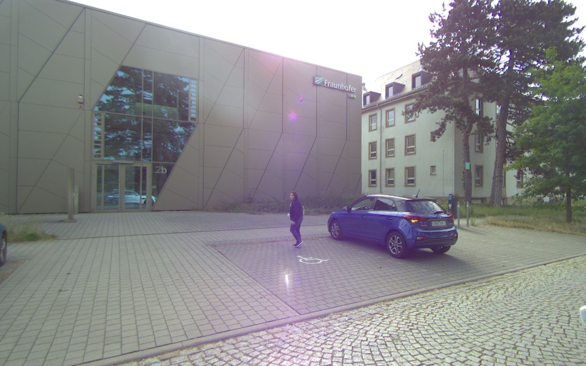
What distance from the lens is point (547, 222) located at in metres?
12.9

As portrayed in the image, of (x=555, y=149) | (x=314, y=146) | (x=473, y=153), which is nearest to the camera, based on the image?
(x=555, y=149)

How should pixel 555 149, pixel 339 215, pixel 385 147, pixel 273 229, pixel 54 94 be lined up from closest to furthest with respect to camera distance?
pixel 339 215
pixel 273 229
pixel 555 149
pixel 54 94
pixel 385 147

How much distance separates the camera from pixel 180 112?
3937 cm

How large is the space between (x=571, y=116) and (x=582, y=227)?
5372 mm

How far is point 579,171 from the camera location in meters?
13.3

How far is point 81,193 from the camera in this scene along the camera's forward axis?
49.9 feet

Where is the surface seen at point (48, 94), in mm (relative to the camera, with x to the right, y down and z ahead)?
(-11472, -3996, 14625)

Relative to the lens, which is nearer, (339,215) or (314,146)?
(339,215)

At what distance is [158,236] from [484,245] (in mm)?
9464

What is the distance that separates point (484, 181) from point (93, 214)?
114ft

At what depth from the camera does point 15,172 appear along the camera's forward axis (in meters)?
14.0

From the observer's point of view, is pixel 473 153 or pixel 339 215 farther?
pixel 473 153

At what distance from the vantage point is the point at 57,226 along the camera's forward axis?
10577mm

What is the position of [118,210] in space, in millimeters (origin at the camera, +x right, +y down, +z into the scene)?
(-8585, 1327, 15268)

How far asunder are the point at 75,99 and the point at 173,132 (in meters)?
25.3

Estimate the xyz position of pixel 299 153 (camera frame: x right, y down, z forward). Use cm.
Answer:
(44, -197, 2129)

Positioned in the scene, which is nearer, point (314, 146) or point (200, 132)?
point (200, 132)

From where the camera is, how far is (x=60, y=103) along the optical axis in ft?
48.7

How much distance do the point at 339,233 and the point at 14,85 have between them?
1572cm

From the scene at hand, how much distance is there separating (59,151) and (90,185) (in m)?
1.99

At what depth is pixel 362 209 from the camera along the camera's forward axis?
8657 millimetres

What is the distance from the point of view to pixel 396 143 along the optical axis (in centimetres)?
3614
